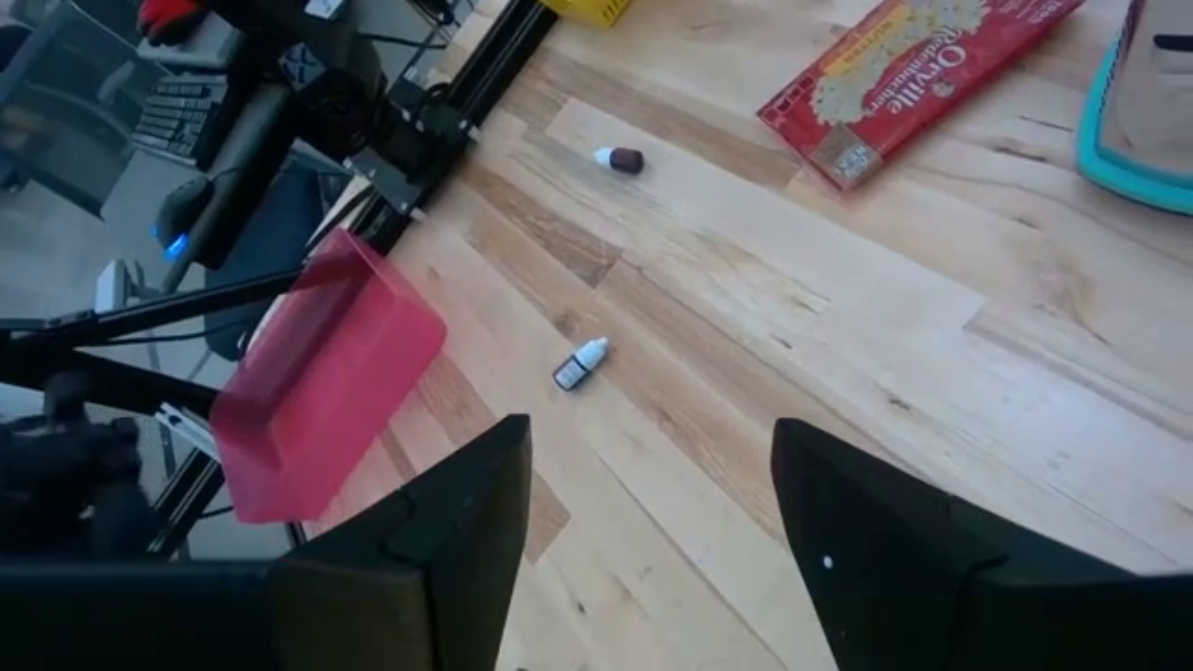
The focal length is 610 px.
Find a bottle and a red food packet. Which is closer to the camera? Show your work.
Bottle: at (586, 360), depth ≈ 44.5 cm
Red food packet: at (925, 47), depth ≈ 37.9 cm
Depths: 37.9 < 44.5
Closer to the camera: red food packet
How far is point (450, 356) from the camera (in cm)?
55.9
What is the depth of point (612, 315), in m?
0.466
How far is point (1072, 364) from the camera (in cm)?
29.2
